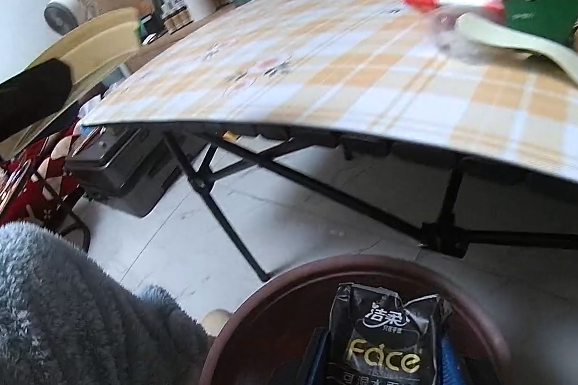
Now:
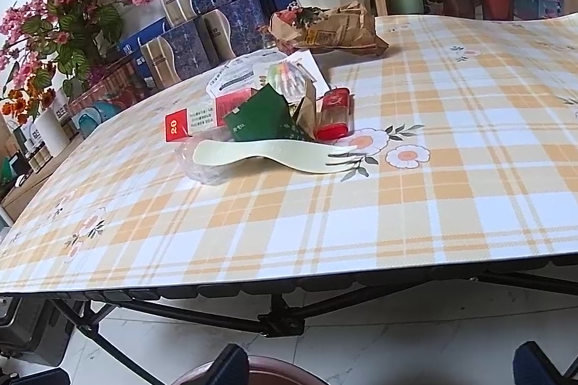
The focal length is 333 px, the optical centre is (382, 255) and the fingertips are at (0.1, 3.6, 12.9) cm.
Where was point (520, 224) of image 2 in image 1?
out of view
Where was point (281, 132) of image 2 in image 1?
[566, 41]
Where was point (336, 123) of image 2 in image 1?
out of view
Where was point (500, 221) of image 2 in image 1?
out of view
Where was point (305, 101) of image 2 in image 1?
out of view
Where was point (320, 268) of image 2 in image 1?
out of view
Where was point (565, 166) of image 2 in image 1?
out of view
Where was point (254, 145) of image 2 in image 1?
[538, 40]
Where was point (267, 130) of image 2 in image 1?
[557, 32]
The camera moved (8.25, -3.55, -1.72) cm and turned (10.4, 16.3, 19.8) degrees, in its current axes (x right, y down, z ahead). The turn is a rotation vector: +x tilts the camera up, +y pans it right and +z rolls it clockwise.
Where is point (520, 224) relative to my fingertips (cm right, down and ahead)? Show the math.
In image 1: out of view, so can't triangulate
Depth by eye ~ 14.7 cm
Right of the camera ~ 6.5 cm
Down from the camera ~ -1.4 cm
Offset = (right, down, depth) - fingertips = (6.5, -1.4, 14.7) - (0.1, 3.6, 12.9) = (6.4, -5.0, 1.8) cm
Between the fingers? no
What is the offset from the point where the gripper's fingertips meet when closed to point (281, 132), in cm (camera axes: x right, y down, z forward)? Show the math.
In image 1: (566, 41)
Lens distortion: too large to triangulate
Depth by eye ~ 19.6 cm
Right of the camera ~ -6.5 cm
Down from the camera ~ -7.9 cm
Offset = (right, down, depth) - fingertips = (-6.5, -7.9, 19.6) - (0.1, 3.6, 12.9) = (-6.6, -11.5, 6.7) cm
Between the fingers? no
